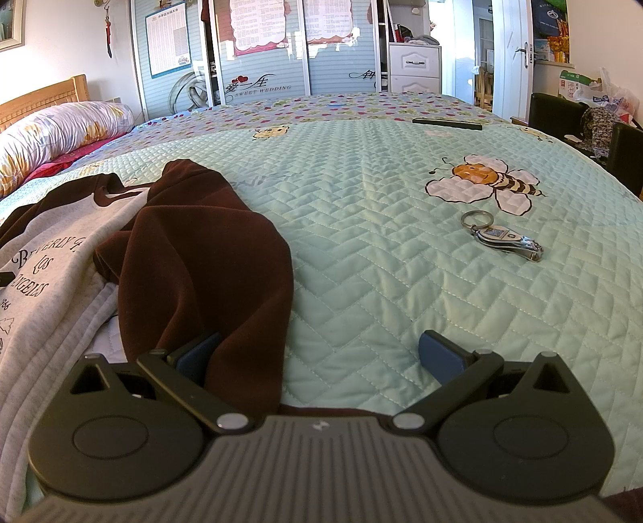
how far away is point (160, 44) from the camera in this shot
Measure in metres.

1.55m

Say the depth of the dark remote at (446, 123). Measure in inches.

20in

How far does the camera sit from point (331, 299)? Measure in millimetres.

163mm

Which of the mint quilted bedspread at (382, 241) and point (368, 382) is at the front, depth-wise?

Point (368, 382)

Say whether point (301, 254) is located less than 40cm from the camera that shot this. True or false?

True

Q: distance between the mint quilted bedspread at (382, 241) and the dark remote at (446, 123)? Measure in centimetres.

45cm

